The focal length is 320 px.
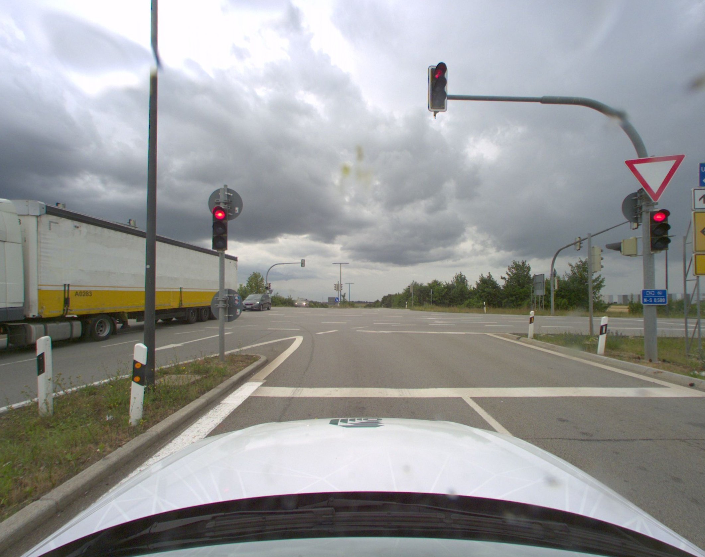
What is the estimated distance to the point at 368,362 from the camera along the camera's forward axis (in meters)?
7.54

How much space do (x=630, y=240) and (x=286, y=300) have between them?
56.1 m

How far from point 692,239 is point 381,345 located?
878 centimetres

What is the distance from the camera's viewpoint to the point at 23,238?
8.47 meters

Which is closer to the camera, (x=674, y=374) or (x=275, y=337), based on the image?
(x=674, y=374)

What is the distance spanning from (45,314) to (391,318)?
16861 mm

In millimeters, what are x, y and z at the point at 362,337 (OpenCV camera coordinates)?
(364, 2188, 11924)

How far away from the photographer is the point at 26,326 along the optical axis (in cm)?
901

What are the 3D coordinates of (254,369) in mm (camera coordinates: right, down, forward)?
(-2006, 1840, 6509)

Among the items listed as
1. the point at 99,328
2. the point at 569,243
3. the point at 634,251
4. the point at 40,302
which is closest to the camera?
the point at 634,251

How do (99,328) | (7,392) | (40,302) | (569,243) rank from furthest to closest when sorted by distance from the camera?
(569,243), (99,328), (40,302), (7,392)

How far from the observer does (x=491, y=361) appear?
7.46 m

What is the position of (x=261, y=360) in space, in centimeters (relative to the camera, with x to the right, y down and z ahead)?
(-201, 181, 706)

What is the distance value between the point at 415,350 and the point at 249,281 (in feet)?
145

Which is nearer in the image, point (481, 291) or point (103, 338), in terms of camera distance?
point (103, 338)

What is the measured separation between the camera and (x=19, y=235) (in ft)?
27.4

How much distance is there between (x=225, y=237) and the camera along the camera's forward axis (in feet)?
22.8

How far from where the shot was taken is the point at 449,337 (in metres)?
12.0

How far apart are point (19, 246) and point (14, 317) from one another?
5.92 ft

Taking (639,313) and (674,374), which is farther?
(639,313)

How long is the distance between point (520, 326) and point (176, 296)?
17187 millimetres

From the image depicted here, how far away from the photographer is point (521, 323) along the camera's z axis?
61.4ft

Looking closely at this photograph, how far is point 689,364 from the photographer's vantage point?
20.1ft
